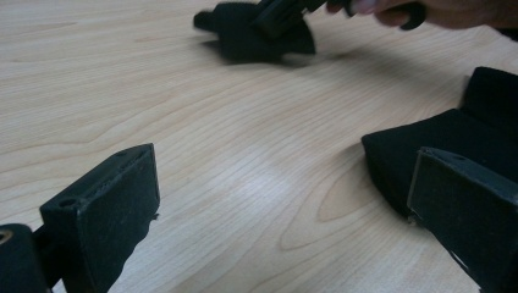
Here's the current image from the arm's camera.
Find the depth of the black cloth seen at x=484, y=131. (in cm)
The image puts the black cloth seen at x=484, y=131 at a depth of 21.3 cm.
